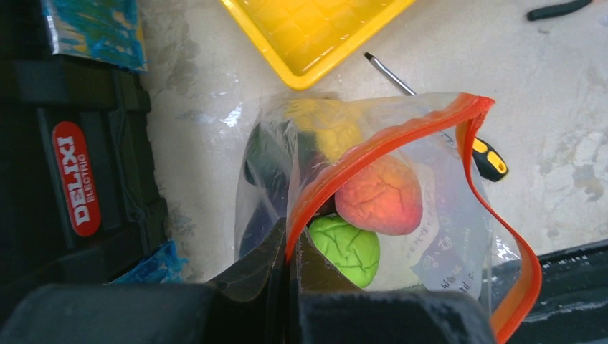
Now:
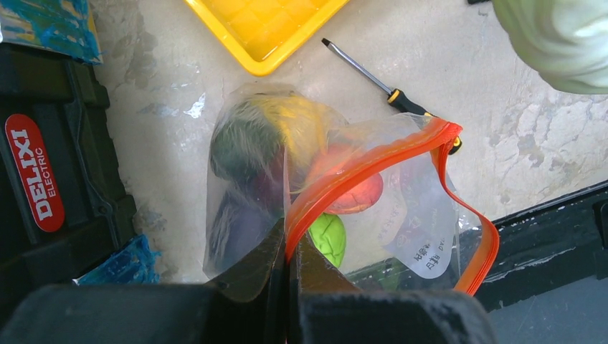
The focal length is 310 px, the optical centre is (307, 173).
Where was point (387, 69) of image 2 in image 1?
[431, 87]
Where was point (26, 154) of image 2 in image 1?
[69, 160]
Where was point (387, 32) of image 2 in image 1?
[434, 48]
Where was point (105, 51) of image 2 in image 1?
[151, 59]
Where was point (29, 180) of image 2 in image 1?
[70, 186]
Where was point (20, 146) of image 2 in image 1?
[65, 153]
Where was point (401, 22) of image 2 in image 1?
[450, 38]
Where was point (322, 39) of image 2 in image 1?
[364, 53]
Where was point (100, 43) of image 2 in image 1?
[147, 50]
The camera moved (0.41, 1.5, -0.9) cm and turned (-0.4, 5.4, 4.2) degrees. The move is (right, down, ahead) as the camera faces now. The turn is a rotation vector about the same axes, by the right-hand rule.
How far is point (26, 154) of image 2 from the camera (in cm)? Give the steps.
In image 1: (69, 160)
Lens distortion: small
Without the rotation = (69, 160) rotated by (0.4, -5.4, -4.2) degrees = (18, 177)
Shift in y = 177 − 154 = 23 px
Pixels from centre = 177 − 173 = 4 px
Depth = (focal length × move down − pixels from centre × move ahead) ÷ shift = (310 × 1.5 − 4 × (-0.9)) ÷ 23 = (465 − (-3.6)) ÷ 23 = 468.6 ÷ 23 = 20.4 cm
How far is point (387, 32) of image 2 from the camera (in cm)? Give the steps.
In image 1: (434, 48)
Lens distortion: small
Without the rotation = (434, 48) rotated by (0.4, -5.4, -4.2) degrees = (392, 42)
Shift in y = 42 − 32 = 10 px
Pixels from centre = 42 − 173 = -131 px
Depth = (focal length × move down − pixels from centre × move ahead) ÷ shift = (310 × 1.5 − (-131) × (-0.9)) ÷ 10 = (465 − 117.9) ÷ 10 = 347.1 ÷ 10 = 34.7 cm
